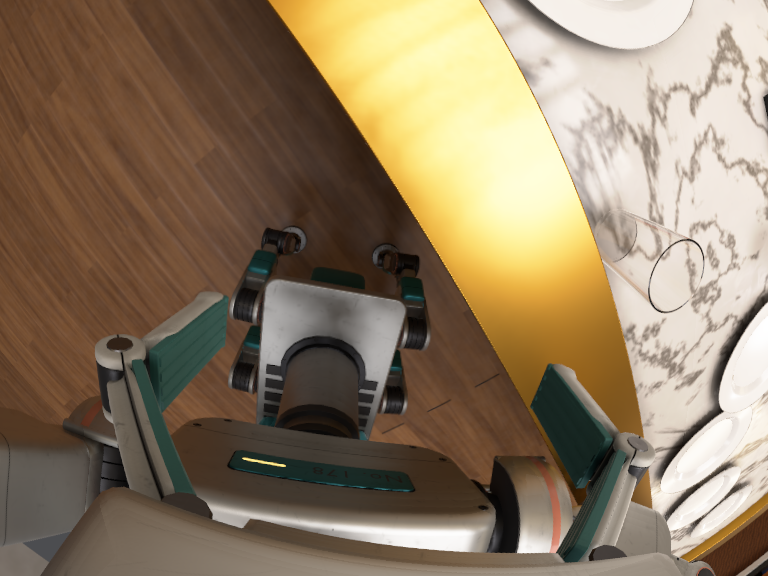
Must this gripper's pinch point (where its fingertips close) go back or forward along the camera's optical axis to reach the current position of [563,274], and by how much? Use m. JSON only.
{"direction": "forward", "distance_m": 0.183}

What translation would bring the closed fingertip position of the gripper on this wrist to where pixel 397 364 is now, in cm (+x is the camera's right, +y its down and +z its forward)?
(3.6, 18.4, 92.6)

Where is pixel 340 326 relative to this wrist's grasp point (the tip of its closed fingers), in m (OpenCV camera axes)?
(-0.094, 0.052, 0.672)

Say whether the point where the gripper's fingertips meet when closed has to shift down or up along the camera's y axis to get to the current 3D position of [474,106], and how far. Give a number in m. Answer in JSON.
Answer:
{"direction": "up", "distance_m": 0.172}

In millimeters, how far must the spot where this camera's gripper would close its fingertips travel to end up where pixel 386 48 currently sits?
228

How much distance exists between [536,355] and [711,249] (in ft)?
0.972

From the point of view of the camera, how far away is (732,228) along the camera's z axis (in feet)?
1.265

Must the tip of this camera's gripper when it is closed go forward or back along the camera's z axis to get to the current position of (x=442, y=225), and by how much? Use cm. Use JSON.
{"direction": "forward", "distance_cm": 15.6}

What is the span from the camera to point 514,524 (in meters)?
0.394

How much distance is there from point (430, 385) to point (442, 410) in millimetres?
166

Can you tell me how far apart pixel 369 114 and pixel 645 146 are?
293 millimetres

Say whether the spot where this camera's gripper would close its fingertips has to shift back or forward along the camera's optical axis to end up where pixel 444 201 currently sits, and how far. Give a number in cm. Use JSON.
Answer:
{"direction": "forward", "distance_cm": 14.7}

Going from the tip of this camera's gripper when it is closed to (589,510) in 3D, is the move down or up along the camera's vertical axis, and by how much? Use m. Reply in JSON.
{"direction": "down", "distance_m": 0.028}

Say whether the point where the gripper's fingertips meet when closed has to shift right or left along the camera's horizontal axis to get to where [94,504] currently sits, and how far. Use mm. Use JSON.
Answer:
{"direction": "left", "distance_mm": 41}

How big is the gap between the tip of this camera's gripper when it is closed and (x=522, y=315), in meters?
0.240

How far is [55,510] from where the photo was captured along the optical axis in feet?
0.767

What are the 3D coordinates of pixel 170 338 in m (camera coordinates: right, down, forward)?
(-0.070, 0.017, 0.117)

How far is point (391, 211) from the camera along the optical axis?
4.285ft

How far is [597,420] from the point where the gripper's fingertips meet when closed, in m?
0.090

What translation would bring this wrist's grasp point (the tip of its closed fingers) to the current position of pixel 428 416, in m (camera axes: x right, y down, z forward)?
(0.199, 0.549, 1.551)
